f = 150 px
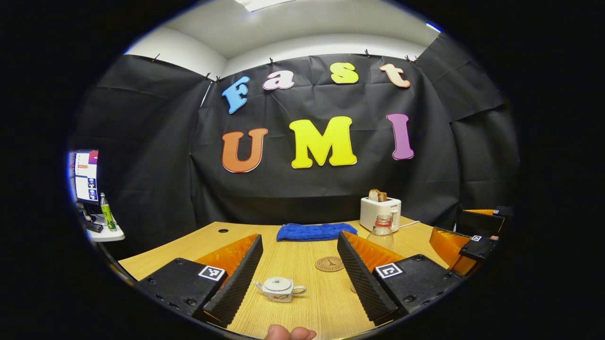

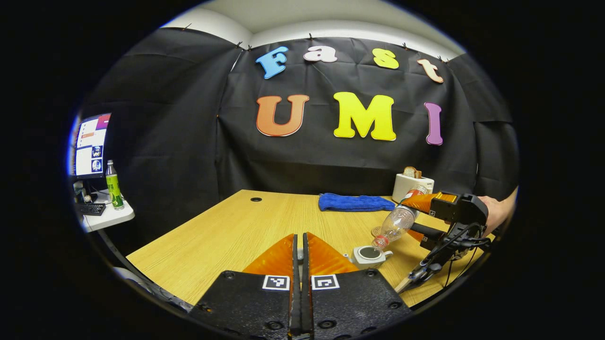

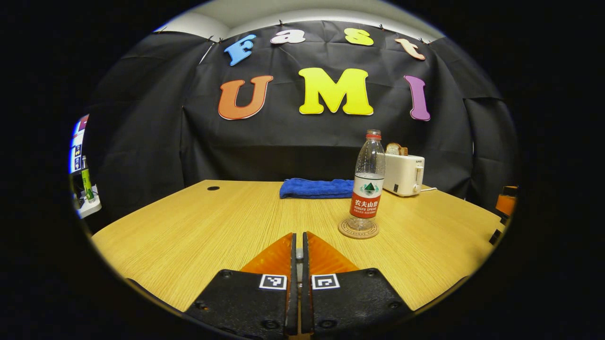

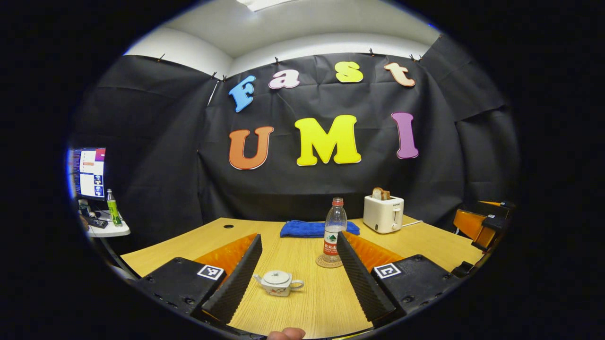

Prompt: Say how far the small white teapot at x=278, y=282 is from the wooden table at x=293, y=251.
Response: 25.5 cm.

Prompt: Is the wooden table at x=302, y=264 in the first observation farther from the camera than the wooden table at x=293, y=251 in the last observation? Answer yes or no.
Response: No.

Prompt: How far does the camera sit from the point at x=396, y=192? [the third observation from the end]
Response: 65.0 cm.

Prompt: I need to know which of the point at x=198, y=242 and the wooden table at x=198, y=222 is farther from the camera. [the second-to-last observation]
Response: The wooden table at x=198, y=222.

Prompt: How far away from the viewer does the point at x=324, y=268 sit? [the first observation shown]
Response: 33.8 cm.

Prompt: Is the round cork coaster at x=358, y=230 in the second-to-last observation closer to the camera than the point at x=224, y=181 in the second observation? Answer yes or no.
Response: Yes.

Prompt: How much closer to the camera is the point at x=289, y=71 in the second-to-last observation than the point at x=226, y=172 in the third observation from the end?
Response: 23.5 cm.

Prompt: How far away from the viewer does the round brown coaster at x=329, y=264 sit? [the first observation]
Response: 36.2 cm.

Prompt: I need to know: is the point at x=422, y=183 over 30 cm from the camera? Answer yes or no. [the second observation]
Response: Yes.

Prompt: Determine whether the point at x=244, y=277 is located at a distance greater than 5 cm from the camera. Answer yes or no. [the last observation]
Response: Yes.

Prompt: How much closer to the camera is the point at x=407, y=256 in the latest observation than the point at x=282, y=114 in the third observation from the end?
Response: 47.2 cm.

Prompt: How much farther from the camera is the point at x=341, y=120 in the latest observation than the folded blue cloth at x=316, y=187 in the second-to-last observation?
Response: 25.0 cm.

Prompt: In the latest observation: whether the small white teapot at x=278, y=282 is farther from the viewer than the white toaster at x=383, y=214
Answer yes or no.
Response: No.

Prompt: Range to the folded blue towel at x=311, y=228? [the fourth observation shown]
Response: 61.6 cm.

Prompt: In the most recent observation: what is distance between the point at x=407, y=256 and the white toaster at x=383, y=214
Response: 22.4 cm.

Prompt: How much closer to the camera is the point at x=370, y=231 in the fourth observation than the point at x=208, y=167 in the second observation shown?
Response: 19.4 cm.

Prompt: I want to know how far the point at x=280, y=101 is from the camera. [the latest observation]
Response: 85.8 cm.

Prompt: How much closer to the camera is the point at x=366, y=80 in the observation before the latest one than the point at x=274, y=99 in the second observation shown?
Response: 22.3 cm.

